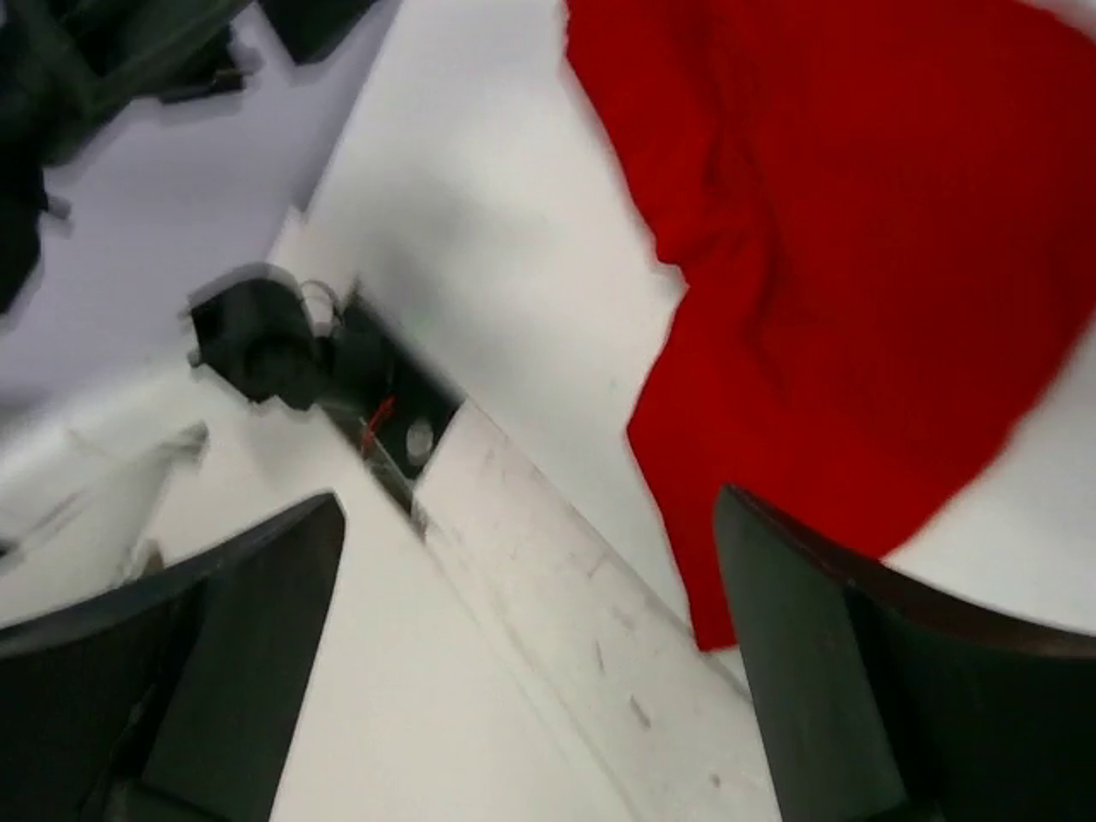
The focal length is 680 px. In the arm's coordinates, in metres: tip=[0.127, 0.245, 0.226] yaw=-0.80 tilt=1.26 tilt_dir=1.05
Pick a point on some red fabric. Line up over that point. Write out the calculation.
Red fabric: at (862, 175)
Going straight down, the gripper lands at: (848, 551)
Offset right in the image ≈ 0.037 m
Offset up in the image ≈ 0.160 m
Image right, in the arm's axes = (cos(yaw), sin(yaw)) = (cos(-0.80), sin(-0.80)) = (0.697, -0.717)
Image up, in the arm's axes = (-sin(yaw), cos(yaw)) = (0.717, 0.697)
Move = offset right · image right + offset up · image up = 0.037 · (0.697, -0.717) + 0.160 · (0.717, 0.697) = (0.141, 0.085) m
Target = tip + move = (0.127, 0.245) + (0.141, 0.085) = (0.268, 0.330) m
Length of the move = √(0.141² + 0.085²) = 0.165 m
Lined up before the move (within 0.02 m)? 0.165 ≥ 0.02, so no
